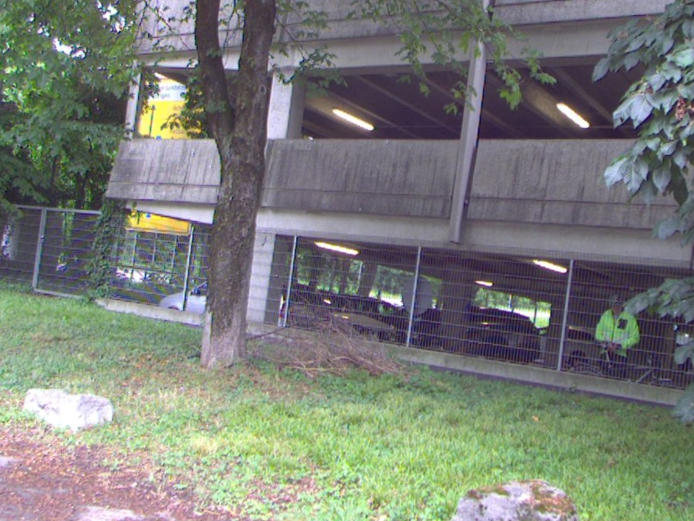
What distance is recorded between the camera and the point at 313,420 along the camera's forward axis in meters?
6.93

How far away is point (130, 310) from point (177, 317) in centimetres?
129

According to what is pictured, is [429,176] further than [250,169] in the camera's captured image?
Yes

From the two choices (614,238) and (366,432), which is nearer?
(366,432)

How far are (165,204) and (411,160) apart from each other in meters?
5.71

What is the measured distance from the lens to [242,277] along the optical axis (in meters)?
8.99

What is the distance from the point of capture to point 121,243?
56.3 ft

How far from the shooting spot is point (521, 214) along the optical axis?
11899mm

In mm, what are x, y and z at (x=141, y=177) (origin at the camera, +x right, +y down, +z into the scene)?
(-4054, -1578, 16794)

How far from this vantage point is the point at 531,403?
864cm

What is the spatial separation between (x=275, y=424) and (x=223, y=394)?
4.28 ft

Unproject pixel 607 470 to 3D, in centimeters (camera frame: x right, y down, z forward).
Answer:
(198, 153, 609)

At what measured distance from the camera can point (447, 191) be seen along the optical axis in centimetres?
1269

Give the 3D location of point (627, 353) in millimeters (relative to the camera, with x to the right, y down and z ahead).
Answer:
(4011, 1271, 11505)

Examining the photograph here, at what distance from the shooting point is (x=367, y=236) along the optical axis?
13.6m

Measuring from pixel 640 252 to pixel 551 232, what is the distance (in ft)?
4.34

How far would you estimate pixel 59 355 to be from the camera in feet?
30.3

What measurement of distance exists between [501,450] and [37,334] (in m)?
6.91

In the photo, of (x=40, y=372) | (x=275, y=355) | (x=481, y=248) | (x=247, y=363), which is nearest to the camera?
(x=40, y=372)

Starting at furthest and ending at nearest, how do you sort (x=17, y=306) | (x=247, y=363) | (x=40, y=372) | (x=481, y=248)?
(x=17, y=306)
(x=481, y=248)
(x=247, y=363)
(x=40, y=372)

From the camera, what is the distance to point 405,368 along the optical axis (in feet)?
33.7

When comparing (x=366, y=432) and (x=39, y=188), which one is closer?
(x=366, y=432)

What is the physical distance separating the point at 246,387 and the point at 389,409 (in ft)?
5.09
